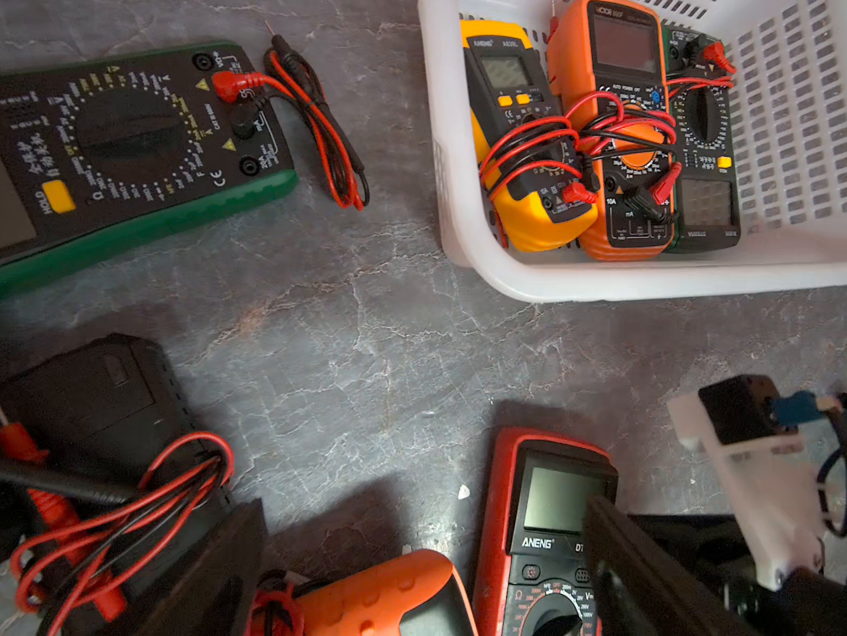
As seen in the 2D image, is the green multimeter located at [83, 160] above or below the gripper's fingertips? Above.
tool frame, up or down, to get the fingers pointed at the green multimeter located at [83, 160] Up.
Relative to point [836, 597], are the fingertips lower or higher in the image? Higher.
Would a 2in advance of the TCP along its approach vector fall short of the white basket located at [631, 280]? Yes.
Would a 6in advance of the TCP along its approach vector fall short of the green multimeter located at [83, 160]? No.
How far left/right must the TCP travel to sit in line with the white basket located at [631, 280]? 94mm right.
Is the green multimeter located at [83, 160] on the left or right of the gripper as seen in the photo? Left.
